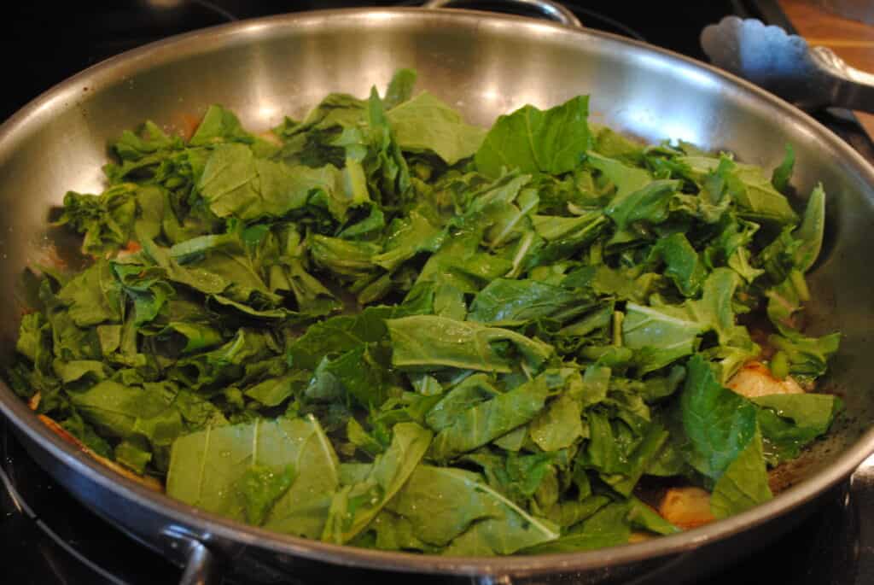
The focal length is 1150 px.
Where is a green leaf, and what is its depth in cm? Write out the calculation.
Pixel: (259, 450)
Opposite edges: (171, 465), (338, 480)
Span in the image = sqrt((338 - 171)**2 + (480 - 465)**2) = 168 px
Actual span ~ 5.0 cm
Distance from the camera = focal length * actual span / span in the image = 1150 * 5.0 / 168 = 34.2 cm
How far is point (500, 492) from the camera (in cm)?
34.2
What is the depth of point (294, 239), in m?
0.429
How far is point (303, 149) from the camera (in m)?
0.471
